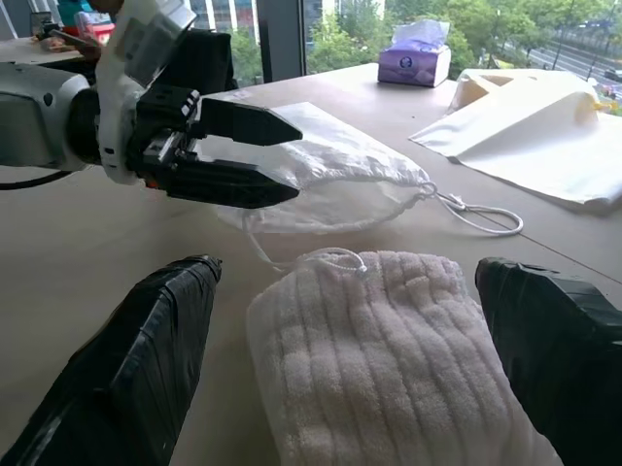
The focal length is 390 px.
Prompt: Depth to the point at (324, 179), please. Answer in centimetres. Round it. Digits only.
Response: 28

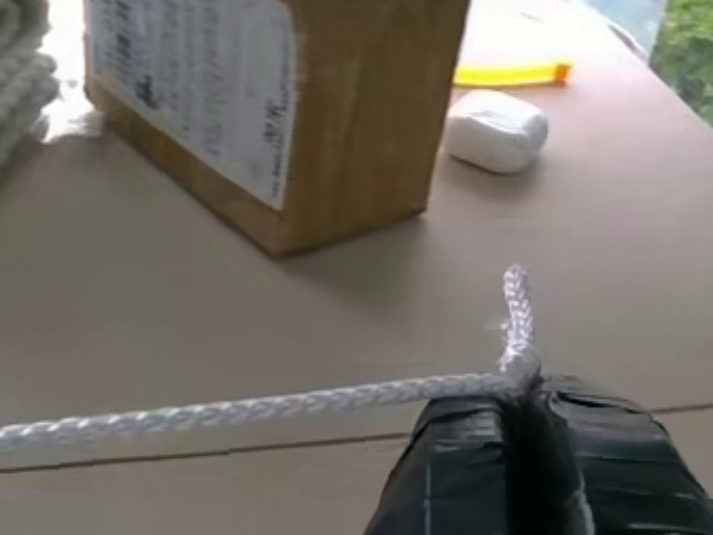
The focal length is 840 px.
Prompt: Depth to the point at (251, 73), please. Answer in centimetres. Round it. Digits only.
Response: 28

